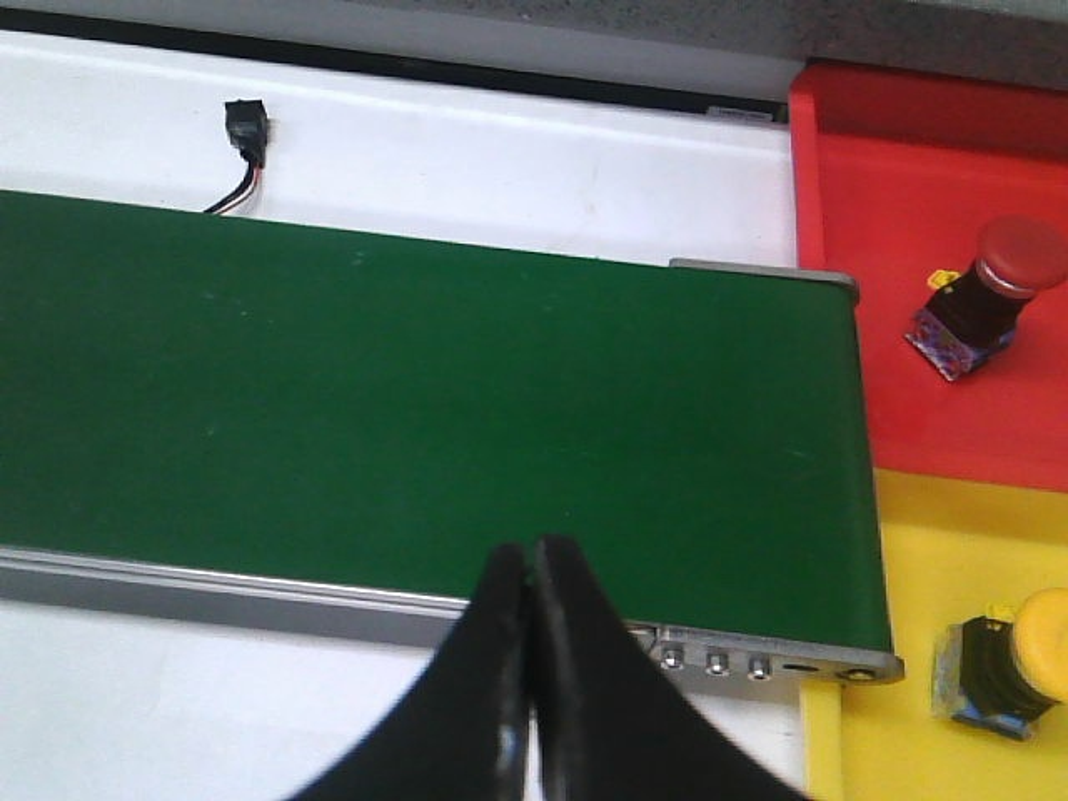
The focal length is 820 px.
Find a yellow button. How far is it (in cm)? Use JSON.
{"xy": [1040, 633], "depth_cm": 26.5}
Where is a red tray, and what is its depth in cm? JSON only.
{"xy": [910, 159], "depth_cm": 47.5}
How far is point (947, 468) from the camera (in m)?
0.342
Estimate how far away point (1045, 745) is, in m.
0.317
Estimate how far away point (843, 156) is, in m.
0.475
